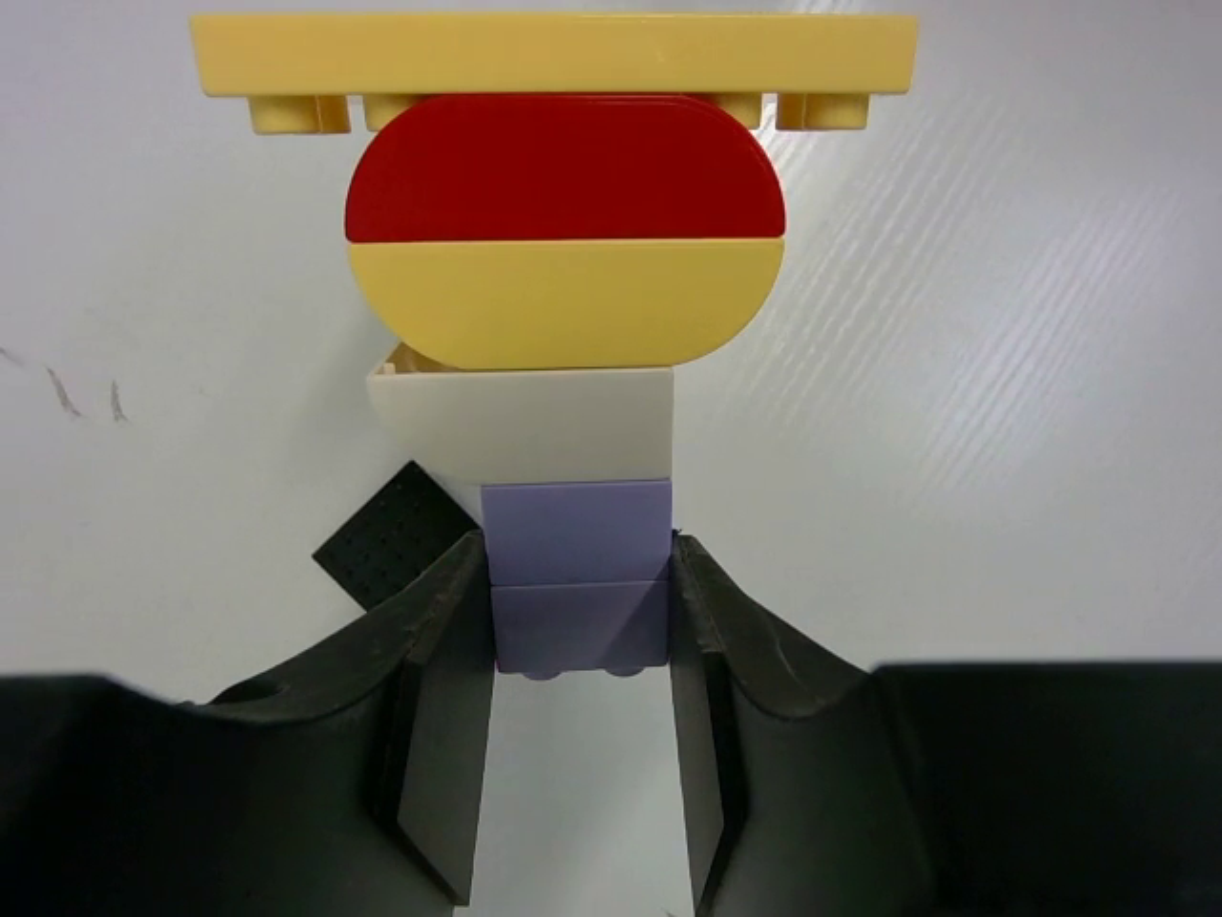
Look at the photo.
How long is the yellow half-round seen at column 579, row 304?
A) 9.6 cm B) 15.8 cm C) 3.5 cm D) 5.8 cm
D
What is the longest measurement of the red half-round seen at column 468, row 167?
A) 3.8 cm B) 5.8 cm C) 8.7 cm D) 2.5 cm
B
Does the yellow half-round seen at column 579, row 304 measure wider than 3 cm across?
A) Yes B) No
B
Could you work out the distance between the purple brick seen at column 548, row 533 and the yellow half-round seen at column 579, row 304?
A) 4.0 cm B) 6.6 cm
A
I'm curious how wide the red half-round seen at column 468, row 167 is. Use cm.
1.8 cm
Please estimate the real-world length of the purple brick seen at column 548, row 533, taking its longest visible dimension.
A) 2.0 cm B) 3.2 cm
B
